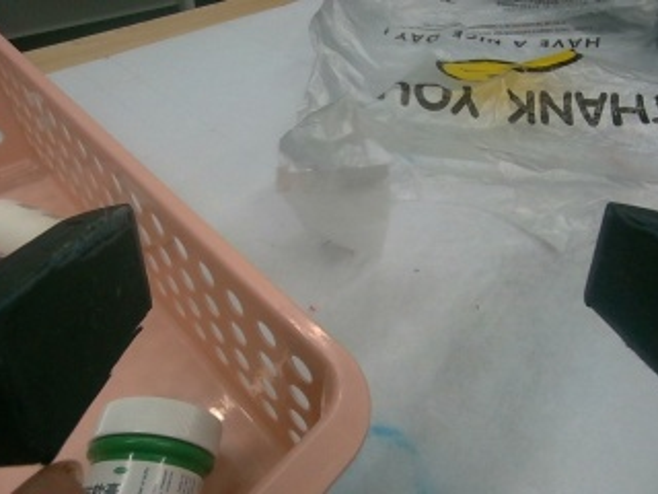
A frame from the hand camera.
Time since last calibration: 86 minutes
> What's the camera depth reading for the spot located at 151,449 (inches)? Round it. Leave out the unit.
5
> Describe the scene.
A pink plastic basket with oval holes sits on a white surface, holding a small green container with a white lid and another white item. A clear plastic bag with printed text lies behind it. Two dark gripper jaws show at the left and right edges.
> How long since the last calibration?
The last calibration was 86 minutes ago.
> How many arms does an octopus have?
Eight arms
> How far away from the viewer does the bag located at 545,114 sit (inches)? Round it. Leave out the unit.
13
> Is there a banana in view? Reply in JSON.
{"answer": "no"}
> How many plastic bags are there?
There is one plastic bag.
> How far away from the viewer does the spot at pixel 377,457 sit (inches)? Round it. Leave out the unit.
7
